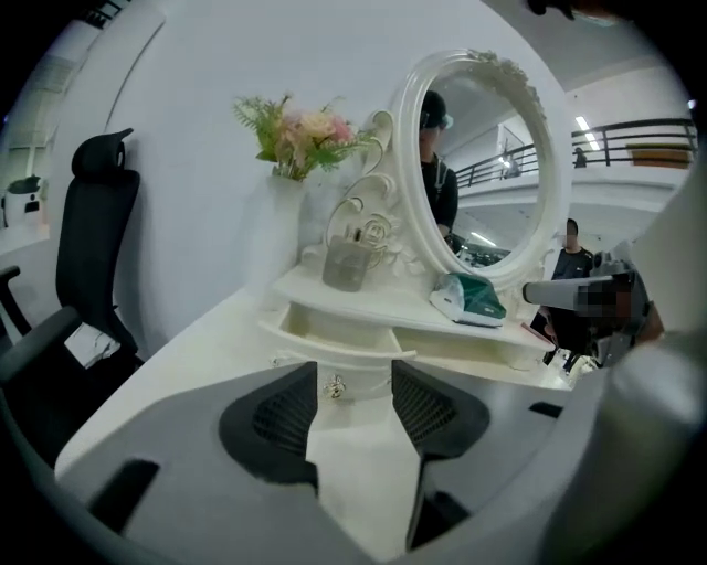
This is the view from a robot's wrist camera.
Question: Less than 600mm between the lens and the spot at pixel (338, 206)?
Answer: yes

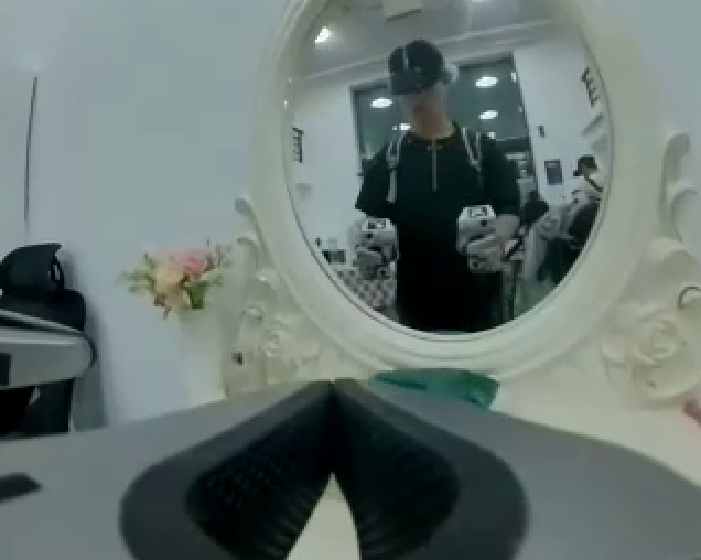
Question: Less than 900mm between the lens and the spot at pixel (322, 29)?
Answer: yes

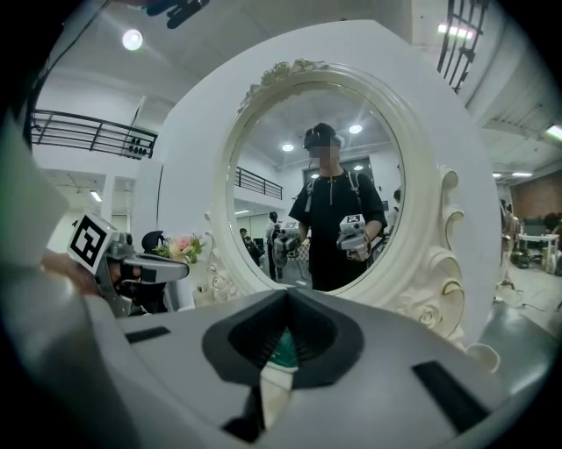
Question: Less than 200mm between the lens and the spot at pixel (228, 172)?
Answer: no

